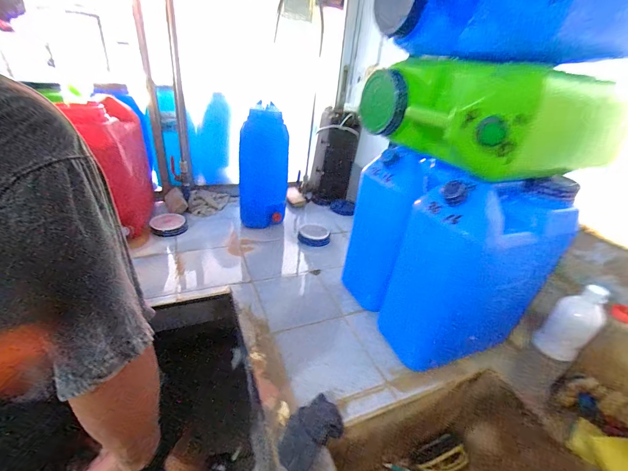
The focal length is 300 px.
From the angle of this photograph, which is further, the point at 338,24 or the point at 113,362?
the point at 338,24

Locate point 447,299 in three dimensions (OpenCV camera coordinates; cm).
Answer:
(28.4, 13.7, 63.1)

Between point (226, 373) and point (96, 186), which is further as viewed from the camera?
point (226, 373)

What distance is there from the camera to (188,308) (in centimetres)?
82.2

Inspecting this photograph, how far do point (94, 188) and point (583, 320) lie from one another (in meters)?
0.835

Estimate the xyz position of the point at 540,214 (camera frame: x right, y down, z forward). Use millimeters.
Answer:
(415, -38, 543)

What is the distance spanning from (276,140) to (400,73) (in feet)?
1.668

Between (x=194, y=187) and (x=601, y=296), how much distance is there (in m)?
1.231

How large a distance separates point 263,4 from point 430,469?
1537mm

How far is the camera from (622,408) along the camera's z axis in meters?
0.529

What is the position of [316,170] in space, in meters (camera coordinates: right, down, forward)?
(0.009, -0.286, 1.314)

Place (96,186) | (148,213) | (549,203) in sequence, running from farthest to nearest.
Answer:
(148,213)
(549,203)
(96,186)

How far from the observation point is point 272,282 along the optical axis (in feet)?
2.847

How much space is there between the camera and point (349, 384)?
62.6 cm

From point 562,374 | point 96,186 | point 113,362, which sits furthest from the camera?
point 562,374

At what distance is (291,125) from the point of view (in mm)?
1214

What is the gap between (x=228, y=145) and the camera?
124.7cm

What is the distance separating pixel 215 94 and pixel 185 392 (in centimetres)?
104.5

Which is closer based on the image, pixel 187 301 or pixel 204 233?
pixel 187 301

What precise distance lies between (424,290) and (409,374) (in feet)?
0.606

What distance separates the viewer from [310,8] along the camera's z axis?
1.082 meters

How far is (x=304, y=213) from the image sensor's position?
1.380 metres

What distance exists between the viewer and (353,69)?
1218 mm
